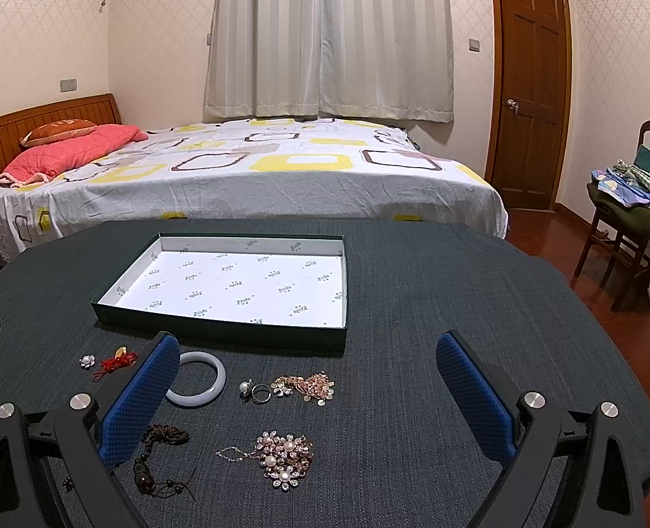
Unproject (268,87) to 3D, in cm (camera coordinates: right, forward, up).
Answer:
(-35.1, 173.7, 112.4)

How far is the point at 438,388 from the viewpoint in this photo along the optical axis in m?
0.283

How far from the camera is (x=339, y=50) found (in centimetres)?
161.2

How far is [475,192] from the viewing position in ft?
2.244

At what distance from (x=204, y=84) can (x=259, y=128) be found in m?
0.773

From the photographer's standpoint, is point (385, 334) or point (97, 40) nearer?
point (385, 334)

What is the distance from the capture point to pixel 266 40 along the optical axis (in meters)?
1.566

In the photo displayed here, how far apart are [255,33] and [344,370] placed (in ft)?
6.738

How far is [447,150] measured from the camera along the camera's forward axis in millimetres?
1999

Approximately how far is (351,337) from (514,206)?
2.440m

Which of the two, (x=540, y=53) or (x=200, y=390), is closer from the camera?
(x=200, y=390)

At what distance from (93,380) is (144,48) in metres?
2.428

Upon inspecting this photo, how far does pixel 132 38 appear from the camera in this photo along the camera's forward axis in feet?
5.040

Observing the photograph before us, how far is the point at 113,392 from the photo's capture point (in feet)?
0.217

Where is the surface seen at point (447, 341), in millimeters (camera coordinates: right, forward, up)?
(44, 104, -28)

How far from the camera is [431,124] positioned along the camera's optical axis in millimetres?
1899

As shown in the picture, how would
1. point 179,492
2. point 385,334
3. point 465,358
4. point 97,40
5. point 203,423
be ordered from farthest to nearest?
1. point 97,40
2. point 385,334
3. point 203,423
4. point 179,492
5. point 465,358

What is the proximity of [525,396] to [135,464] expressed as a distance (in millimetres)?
285

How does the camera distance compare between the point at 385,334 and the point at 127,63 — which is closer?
the point at 385,334

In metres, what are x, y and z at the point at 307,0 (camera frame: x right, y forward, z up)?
(-0.082, 1.423, 1.633)

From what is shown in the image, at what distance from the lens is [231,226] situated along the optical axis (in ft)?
2.137

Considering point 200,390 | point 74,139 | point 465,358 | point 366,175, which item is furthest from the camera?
point 74,139

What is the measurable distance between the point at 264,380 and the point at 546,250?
2.027m
